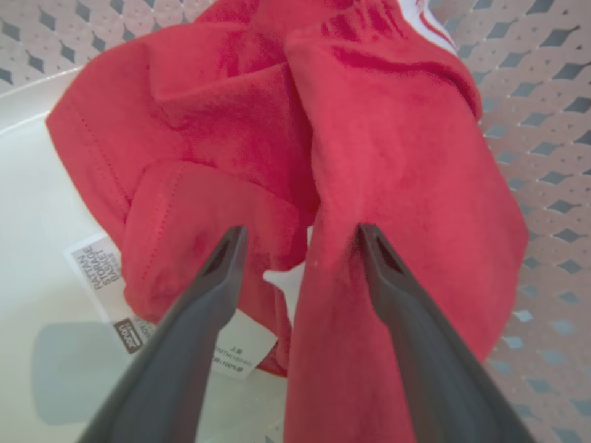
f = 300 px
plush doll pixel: Plush doll not found
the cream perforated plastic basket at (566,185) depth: 10.5 cm
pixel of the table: Table not found
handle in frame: False
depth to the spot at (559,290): 11.2 cm
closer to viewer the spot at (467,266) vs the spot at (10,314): The spot at (467,266)
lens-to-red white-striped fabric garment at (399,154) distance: 10.4 cm
